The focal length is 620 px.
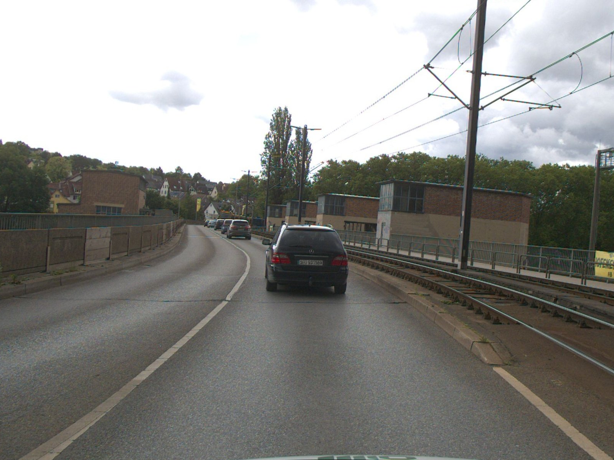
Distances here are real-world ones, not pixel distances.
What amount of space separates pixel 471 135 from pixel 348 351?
49.4 ft

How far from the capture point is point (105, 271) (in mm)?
15746

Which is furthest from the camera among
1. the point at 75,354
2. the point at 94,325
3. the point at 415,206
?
the point at 415,206

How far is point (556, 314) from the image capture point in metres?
11.4

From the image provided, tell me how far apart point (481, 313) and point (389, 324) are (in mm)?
2512

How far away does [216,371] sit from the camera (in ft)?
21.4

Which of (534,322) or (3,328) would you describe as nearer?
(3,328)

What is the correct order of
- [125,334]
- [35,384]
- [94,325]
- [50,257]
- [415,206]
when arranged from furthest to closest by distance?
[415,206] > [50,257] > [94,325] > [125,334] > [35,384]

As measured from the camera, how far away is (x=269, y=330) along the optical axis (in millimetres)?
8861

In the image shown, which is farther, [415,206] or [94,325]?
[415,206]

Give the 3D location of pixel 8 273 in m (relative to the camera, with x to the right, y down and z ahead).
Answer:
(-5.64, 0.78, 11.99)

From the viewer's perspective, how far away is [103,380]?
19.8ft

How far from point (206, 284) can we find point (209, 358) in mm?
7437

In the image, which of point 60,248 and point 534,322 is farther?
point 60,248

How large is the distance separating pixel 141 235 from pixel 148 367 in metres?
15.8

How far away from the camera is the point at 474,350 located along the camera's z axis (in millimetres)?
7740

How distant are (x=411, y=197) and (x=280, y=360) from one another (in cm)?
5026

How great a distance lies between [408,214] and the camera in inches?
2054

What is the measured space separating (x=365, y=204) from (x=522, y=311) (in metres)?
68.2

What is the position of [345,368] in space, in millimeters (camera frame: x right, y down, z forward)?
(418, 1432, 6730)

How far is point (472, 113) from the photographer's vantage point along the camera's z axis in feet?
69.1

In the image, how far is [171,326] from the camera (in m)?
8.82

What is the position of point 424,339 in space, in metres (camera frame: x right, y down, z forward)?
(1.62, 1.44, 8.47)
